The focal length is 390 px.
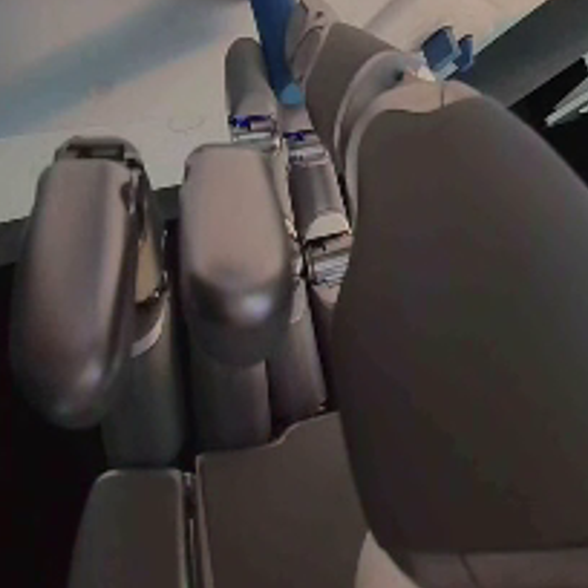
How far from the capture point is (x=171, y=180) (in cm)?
28.5

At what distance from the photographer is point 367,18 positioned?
7.17 inches

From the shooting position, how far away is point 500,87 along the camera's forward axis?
1.510 ft

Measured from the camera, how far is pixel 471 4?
19.5cm

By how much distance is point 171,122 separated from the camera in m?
0.208

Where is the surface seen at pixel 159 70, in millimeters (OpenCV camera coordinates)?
(-65, -77, 161)

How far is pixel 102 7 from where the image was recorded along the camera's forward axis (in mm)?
115

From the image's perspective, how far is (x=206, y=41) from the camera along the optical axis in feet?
0.509

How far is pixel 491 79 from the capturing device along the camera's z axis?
15.60 inches

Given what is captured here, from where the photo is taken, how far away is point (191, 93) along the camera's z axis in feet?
0.621
